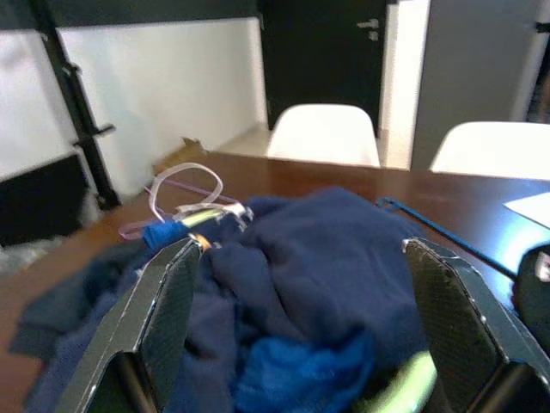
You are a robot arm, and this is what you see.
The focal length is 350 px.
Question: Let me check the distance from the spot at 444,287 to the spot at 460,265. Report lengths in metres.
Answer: 0.007 m.

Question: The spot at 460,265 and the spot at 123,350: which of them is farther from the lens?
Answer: The spot at 460,265.

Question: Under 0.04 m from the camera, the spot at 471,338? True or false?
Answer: False.

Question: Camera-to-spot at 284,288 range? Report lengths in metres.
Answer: 0.288 m.

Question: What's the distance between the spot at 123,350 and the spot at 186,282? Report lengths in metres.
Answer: 0.032 m.

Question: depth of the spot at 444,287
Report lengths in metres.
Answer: 0.086 m.

